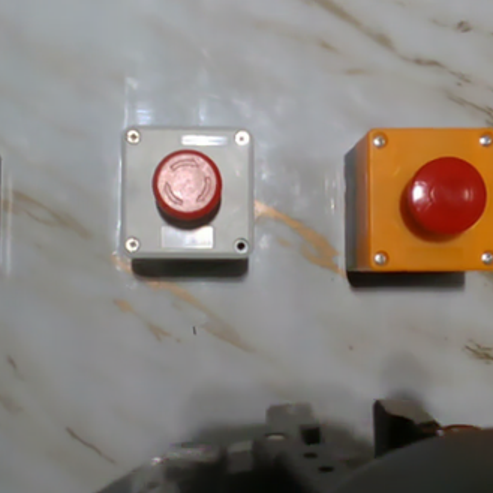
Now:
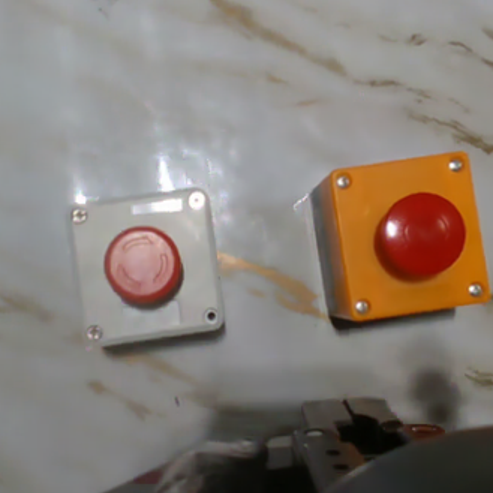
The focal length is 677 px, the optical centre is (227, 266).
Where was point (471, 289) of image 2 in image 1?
[483, 257]
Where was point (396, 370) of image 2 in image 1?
[402, 332]
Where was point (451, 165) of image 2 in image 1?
[482, 140]
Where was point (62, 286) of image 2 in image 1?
[103, 208]
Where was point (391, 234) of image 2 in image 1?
[418, 192]
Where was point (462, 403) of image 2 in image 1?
[459, 373]
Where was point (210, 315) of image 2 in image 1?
[240, 245]
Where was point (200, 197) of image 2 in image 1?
[245, 136]
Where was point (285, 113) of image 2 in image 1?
[332, 78]
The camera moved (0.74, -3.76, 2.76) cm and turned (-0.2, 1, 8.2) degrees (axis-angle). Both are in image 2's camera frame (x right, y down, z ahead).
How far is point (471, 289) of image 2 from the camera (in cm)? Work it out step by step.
Match in image 1: (483, 257)
Lens distortion: small
Corrected for the turn = (483, 257) rotated by (0.2, -1, -8.2) degrees = (466, 219)
Shift in y = 219 - 289 = -70 px
Pixels from centre = 219 - 266 = -47 px
Depth = (focal length * move down - pixels from centre * move ahead) / shift = (677 * (-3.76) - (-47) * 2.76) / (-70) = (-2545.52 - (-129.72)) / (-70) = -2415.8 / (-70) = 34.5 cm
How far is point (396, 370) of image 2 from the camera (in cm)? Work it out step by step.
Match in image 1: (402, 332)
Lens distortion: small
Corrected for the turn = (402, 332) rotated by (0.2, -1, -8.2) degrees = (397, 305)
Shift in y = 305 - 370 = -65 px
Pixels from centre = 305 - 266 = 39 px
Depth = (focal length * move down - pixels from centre * move ahead) / shift = (677 * (-3.76) - 39 * 2.76) / (-65) = (-2545.52 - 107.64) / (-65) = -2653.16 / (-65) = 40.8 cm
